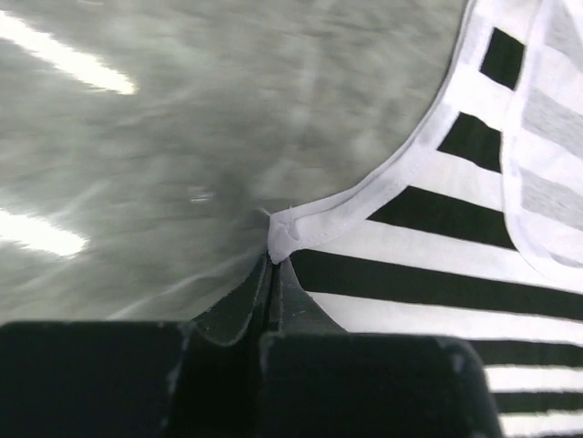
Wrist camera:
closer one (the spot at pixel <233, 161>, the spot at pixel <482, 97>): spot at pixel <233, 161>
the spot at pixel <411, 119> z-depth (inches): 6.3
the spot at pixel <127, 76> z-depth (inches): 4.6
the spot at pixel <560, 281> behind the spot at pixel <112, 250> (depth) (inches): 3.4
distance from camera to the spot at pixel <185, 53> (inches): 4.8
